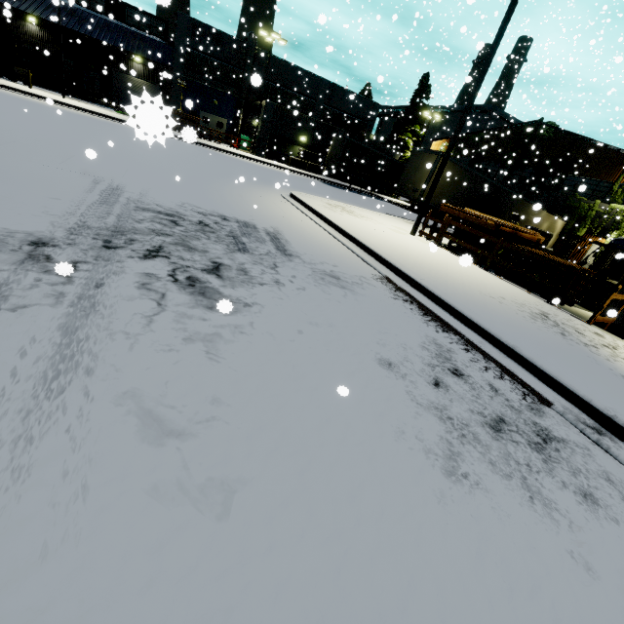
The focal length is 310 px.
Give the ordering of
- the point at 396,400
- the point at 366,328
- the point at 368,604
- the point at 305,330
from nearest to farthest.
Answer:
the point at 368,604 < the point at 396,400 < the point at 305,330 < the point at 366,328

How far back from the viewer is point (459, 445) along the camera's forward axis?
3.14m

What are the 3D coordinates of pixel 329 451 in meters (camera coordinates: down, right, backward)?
(1.17, 0.14, -2.60)

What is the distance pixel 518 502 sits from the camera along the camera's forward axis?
8.91ft

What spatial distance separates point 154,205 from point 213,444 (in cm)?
683

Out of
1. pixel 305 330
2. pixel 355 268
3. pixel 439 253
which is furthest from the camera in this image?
pixel 439 253

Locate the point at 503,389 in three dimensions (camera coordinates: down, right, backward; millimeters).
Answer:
(1098, 2713, -4418)

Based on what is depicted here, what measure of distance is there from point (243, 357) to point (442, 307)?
4.75m

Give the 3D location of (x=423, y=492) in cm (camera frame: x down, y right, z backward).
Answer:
(146, 90, -252)

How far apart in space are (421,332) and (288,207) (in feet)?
29.3

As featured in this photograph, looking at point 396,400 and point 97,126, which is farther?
point 97,126

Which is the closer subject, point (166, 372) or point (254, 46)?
point (166, 372)

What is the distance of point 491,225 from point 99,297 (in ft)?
39.5

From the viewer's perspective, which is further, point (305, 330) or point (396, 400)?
point (305, 330)

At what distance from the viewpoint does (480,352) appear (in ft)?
17.4

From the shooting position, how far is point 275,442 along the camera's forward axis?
100.0 inches

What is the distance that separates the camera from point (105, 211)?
6.11 metres

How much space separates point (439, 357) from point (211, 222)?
19.3 feet

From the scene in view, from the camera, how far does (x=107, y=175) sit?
8648 mm

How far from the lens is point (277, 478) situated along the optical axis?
7.44 feet

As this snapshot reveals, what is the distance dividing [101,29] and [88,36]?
3153 mm

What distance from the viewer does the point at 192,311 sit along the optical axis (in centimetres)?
387

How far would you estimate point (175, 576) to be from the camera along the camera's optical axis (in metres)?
1.63
